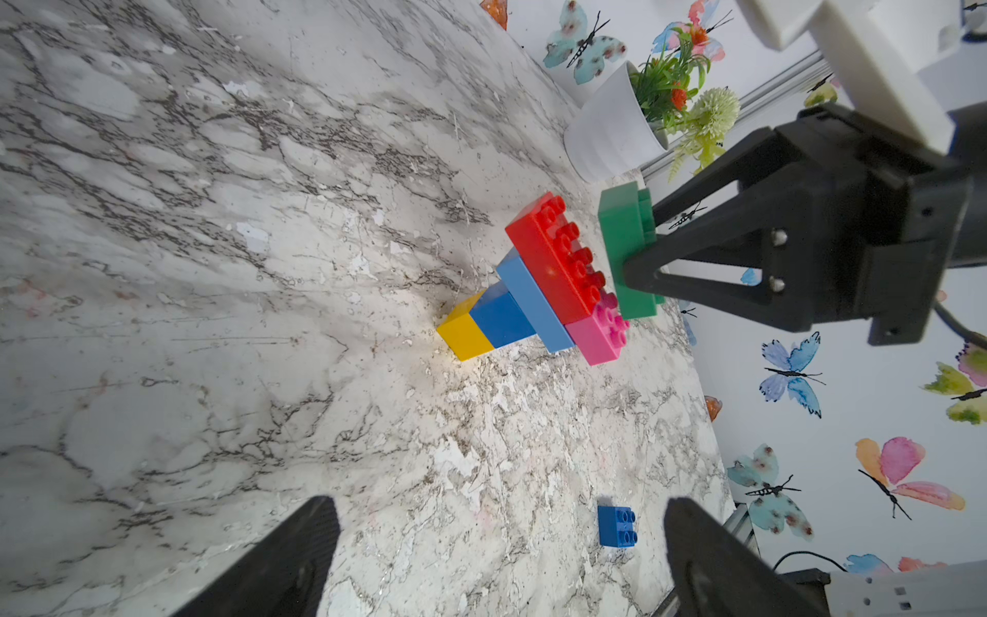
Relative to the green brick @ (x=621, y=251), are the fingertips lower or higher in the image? In the image, the fingertips appear lower than the green brick @ (x=621, y=251).
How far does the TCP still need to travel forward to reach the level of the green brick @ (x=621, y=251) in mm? Looks like 100 millimetres.
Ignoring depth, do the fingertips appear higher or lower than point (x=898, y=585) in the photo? In the photo, the fingertips appear higher than point (x=898, y=585).
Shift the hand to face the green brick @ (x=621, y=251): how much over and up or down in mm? Move the gripper 60 millimetres right and 38 millimetres up.
